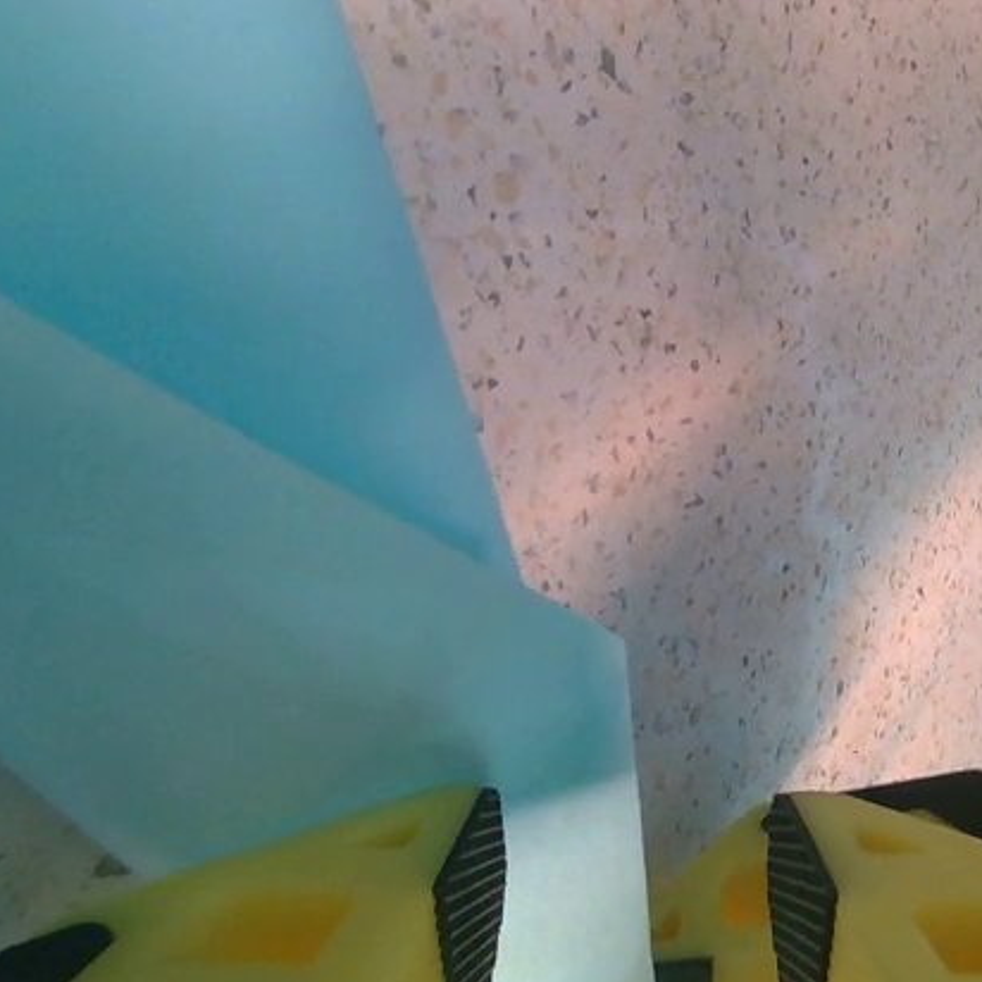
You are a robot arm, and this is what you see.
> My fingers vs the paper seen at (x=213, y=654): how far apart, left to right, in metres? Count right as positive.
-0.037
